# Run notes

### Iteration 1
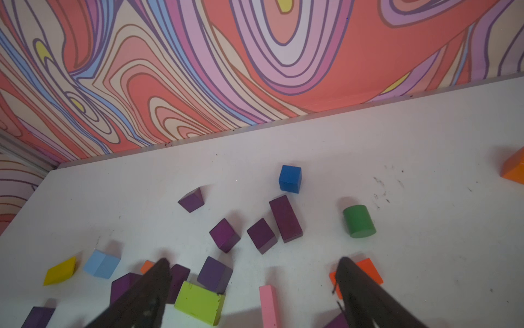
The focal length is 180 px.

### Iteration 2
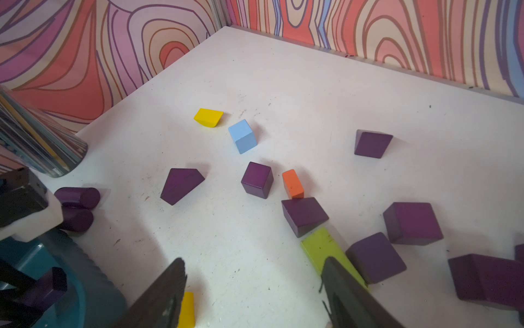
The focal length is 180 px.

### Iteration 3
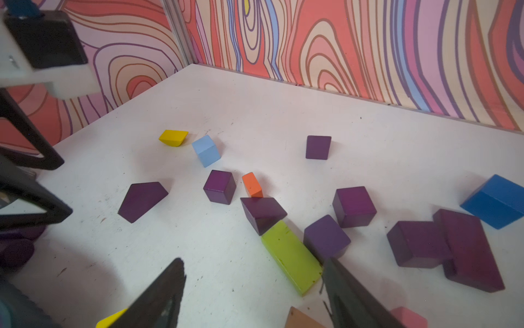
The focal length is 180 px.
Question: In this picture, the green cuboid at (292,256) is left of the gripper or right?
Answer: right

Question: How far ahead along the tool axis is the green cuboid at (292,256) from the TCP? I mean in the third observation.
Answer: 6.0 centimetres

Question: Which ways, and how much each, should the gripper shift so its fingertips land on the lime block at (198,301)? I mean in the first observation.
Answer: left by 7.2 centimetres / down by 16.6 centimetres / forward by 7.5 centimetres

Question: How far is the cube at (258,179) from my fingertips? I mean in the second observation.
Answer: 13.1 centimetres

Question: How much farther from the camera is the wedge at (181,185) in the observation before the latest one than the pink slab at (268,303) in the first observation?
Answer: 4.8 centimetres

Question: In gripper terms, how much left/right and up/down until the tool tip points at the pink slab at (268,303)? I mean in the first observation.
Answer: right by 1.6 centimetres / down by 13.5 centimetres

